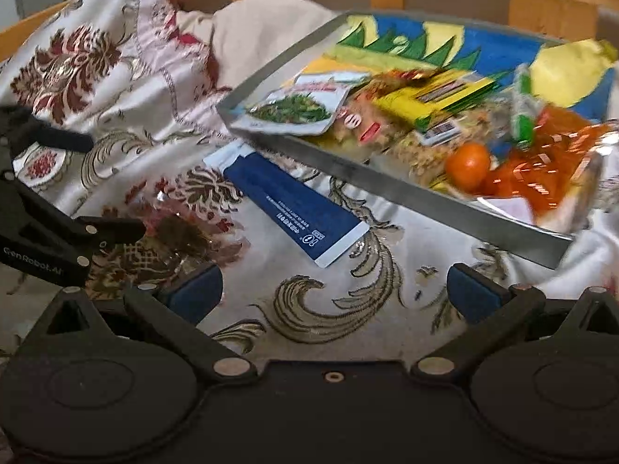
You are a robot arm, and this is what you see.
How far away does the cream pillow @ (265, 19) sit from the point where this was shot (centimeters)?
Approx. 46.2 centimeters.
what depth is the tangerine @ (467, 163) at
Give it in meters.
Approx. 0.213 meters.
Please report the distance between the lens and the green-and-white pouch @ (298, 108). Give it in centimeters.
Approx. 30.2 centimeters.
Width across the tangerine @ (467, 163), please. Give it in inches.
Approx. 1.1 inches.
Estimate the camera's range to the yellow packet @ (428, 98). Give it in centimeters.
Approx. 25.0 centimeters.
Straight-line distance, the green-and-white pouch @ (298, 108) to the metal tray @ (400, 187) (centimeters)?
Approx. 12.9 centimeters.
